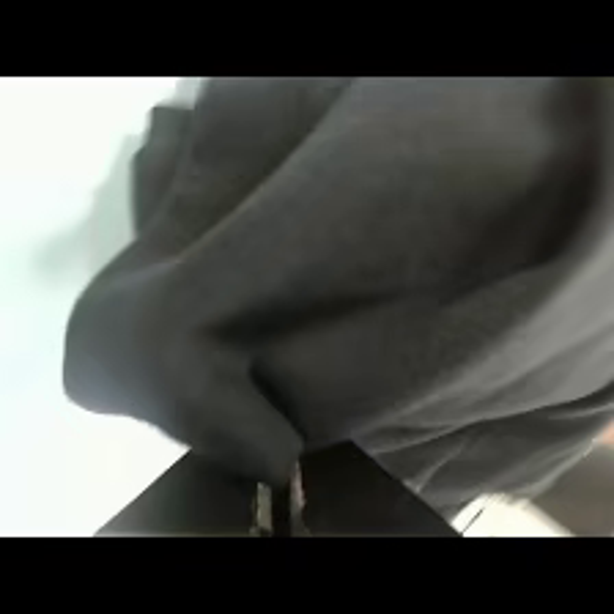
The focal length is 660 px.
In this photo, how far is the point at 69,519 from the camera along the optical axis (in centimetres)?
20.4

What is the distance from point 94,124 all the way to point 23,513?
112 millimetres

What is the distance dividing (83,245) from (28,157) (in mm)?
29

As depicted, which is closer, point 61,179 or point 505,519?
point 61,179

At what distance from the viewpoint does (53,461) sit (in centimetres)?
19.5

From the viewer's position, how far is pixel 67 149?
0.17 meters

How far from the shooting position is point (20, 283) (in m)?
0.17

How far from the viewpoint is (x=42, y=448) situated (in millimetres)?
191

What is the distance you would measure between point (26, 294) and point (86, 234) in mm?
23

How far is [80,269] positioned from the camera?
183 millimetres

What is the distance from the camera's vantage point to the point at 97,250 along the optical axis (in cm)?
18.5

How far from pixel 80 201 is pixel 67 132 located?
0.02m

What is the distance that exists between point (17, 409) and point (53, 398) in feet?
0.04

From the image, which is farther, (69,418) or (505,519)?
(505,519)

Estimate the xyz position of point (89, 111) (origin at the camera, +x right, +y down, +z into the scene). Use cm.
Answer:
(-5.1, -5.3, 17.0)

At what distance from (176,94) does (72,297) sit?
65mm

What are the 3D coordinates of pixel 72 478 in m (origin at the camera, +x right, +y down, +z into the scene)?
(-0.065, 0.049, 0.202)

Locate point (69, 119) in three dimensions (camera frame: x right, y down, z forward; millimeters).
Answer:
(-55, -50, 167)

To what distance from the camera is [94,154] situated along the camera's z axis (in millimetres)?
175

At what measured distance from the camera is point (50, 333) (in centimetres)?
18.2

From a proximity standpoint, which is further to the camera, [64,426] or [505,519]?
[505,519]
